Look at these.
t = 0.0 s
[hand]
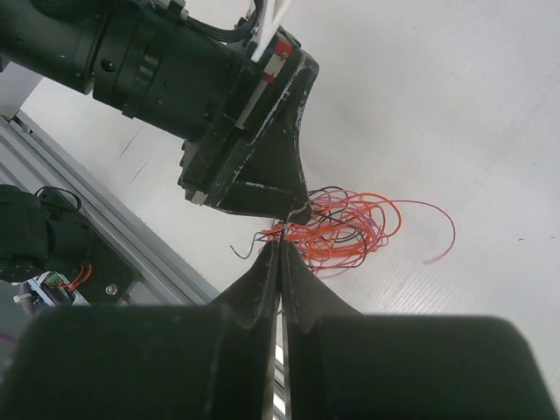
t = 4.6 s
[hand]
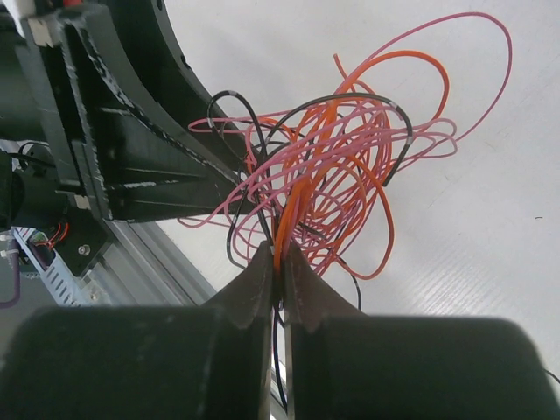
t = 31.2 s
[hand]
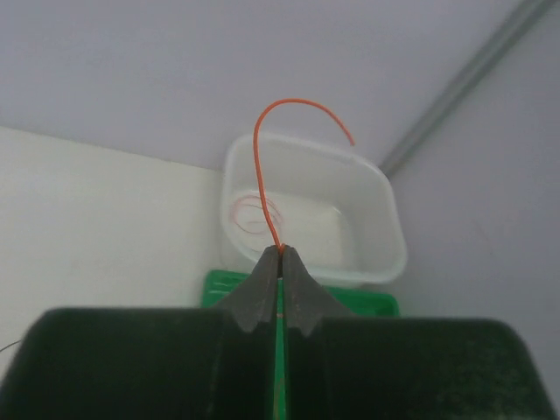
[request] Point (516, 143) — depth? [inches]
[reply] 20.1
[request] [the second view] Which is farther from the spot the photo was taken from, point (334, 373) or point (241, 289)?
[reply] point (241, 289)
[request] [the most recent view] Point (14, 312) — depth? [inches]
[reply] 19.9
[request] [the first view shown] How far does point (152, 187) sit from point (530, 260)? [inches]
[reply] 17.2
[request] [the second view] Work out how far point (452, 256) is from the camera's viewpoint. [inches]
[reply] 11.7
